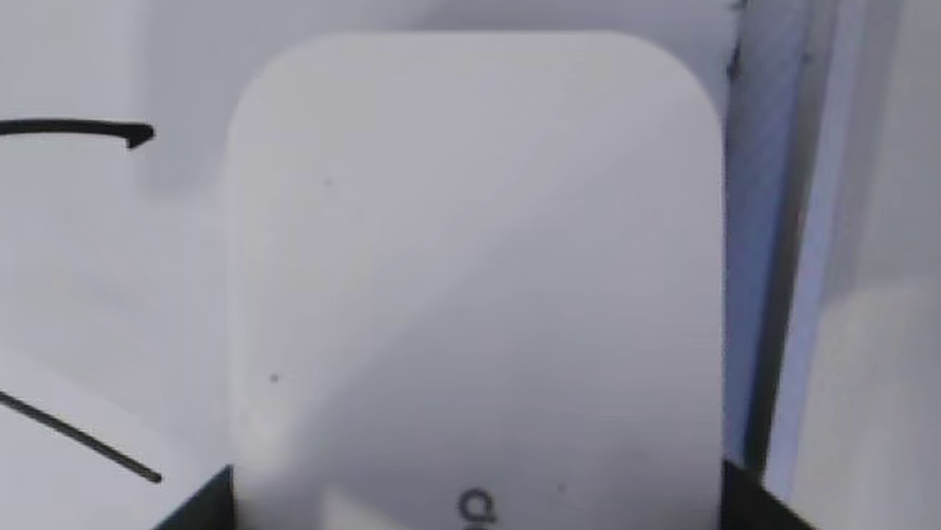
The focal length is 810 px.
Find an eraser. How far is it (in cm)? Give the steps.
Location: (475, 355)
Opposite edges: (234, 401), (720, 401)
Apparent size = 720 − 234 = 486 px
Actual size ≈ 5.9 cm
Distance from the camera = focal length × actual size / apparent size = 810 × 5.9 / 486 = 9.8 cm
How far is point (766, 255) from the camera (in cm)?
13.2
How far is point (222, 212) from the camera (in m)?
0.13
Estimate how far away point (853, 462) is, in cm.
14.7
